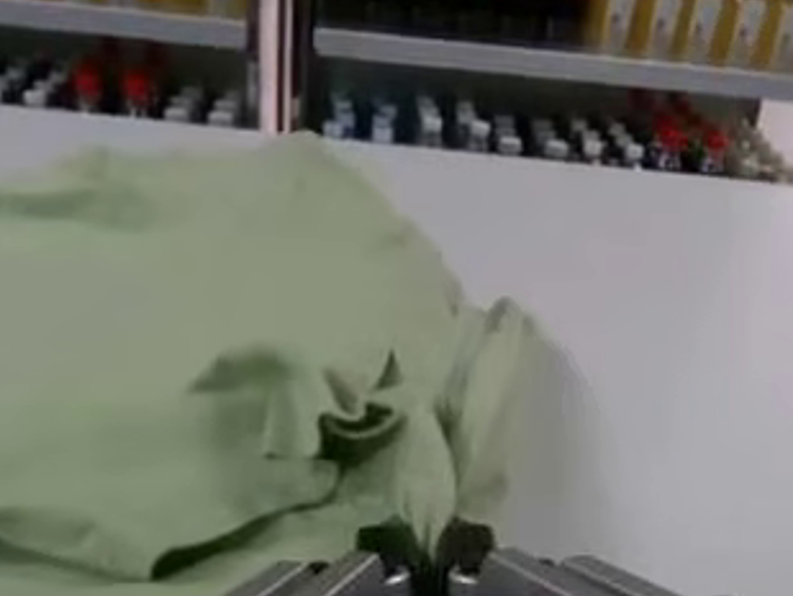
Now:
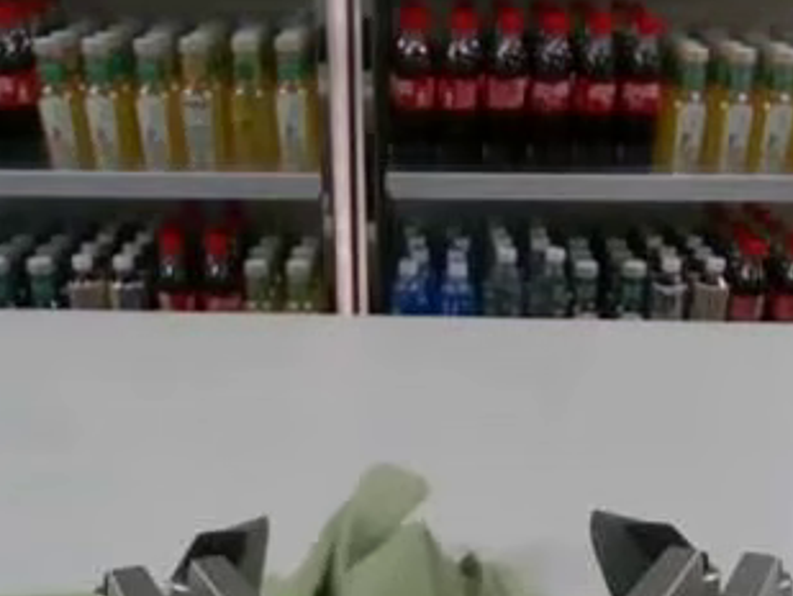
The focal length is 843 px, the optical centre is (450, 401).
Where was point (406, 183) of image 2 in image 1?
[335, 41]
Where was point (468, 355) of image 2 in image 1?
[378, 172]
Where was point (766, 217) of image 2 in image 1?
[687, 111]
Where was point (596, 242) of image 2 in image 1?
[522, 121]
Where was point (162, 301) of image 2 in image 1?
hidden
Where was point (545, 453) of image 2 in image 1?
[440, 251]
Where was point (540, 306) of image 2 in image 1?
hidden
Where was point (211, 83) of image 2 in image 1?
out of view
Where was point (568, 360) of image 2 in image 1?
[472, 183]
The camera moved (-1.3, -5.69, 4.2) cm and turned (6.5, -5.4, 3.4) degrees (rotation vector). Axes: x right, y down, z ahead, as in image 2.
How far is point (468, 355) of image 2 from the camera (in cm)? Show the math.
In image 1: (378, 172)
Lens distortion: small
With the camera's turn undone = (378, 172) rotated by (-6.5, 5.4, -3.4) degrees = (448, 275)
Shift in y = 275 - 355 = -80 px
Pixels from centre = 275 - 401 = -126 px
Depth = (focal length * move down - pixels from centre * move ahead) / shift = (843 * (-5.69) - (-126) * 4.2) / (-80) = (-4796.67 - (-529.2)) / (-80) = -4267.47 / (-80) = 53.3 cm
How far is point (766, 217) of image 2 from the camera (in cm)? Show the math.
In image 1: (687, 111)
Lens distortion: small
With the camera's turn undone = (687, 111) rotated by (-6.5, 5.4, -3.4) degrees = (751, 192)
Shift in y = 192 - 217 = -25 px
Pixels from centre = 192 - 401 = -209 px
Depth = (focal length * move down - pixels from centre * move ahead) / shift = (843 * (-5.69) - (-209) * 4.2) / (-25) = (-4796.67 - (-877.8)) / (-25) = -3918.87 / (-25) = 156.8 cm
